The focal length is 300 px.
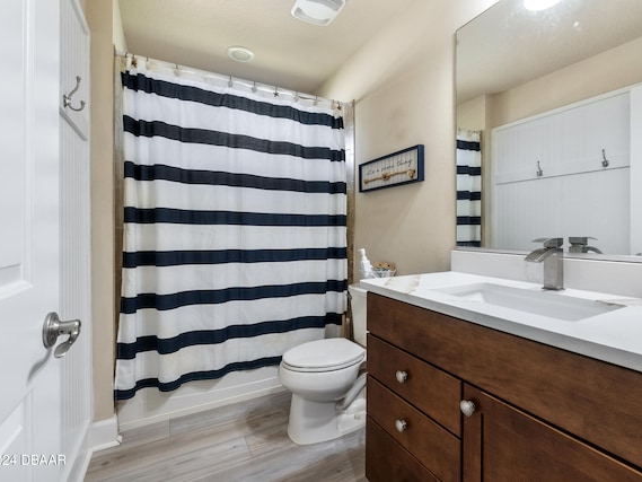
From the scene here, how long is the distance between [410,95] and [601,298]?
54.4 inches

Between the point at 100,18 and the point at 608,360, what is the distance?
2.29 meters

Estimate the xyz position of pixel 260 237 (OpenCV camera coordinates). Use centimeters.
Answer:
(-39, -2, 203)

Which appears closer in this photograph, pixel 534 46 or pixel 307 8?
pixel 534 46

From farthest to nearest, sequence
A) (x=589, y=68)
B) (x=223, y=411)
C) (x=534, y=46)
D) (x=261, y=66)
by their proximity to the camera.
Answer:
(x=261, y=66)
(x=223, y=411)
(x=534, y=46)
(x=589, y=68)

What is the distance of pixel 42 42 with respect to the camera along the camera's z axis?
63 centimetres

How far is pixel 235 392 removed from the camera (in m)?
1.99

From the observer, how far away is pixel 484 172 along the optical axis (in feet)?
4.57

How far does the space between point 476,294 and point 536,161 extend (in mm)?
585

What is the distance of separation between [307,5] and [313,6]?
0.03 meters

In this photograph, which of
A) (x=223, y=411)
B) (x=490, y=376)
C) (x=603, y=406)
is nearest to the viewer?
(x=603, y=406)

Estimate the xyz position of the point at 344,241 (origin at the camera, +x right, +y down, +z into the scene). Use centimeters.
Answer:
(18, 0, 228)

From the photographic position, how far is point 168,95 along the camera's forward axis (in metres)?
1.79

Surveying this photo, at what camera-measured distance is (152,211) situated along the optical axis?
1.75 metres

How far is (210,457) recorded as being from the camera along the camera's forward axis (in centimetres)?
150

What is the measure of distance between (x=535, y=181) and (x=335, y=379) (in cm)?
126

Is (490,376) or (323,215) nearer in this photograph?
(490,376)

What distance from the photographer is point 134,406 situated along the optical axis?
1.76 metres

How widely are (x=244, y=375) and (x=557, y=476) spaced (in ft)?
5.84

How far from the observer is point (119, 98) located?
170cm

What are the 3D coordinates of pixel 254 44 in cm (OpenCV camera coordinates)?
(-46, -136, 215)

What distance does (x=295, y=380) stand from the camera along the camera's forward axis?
1.49 metres
